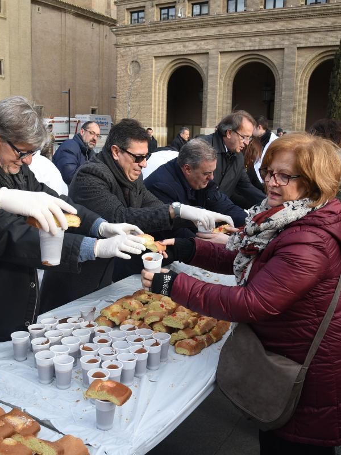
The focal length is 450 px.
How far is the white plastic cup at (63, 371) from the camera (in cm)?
200.8
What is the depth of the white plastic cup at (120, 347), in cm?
224.9
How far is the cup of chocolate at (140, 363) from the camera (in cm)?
217.0
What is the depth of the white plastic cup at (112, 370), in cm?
204.7
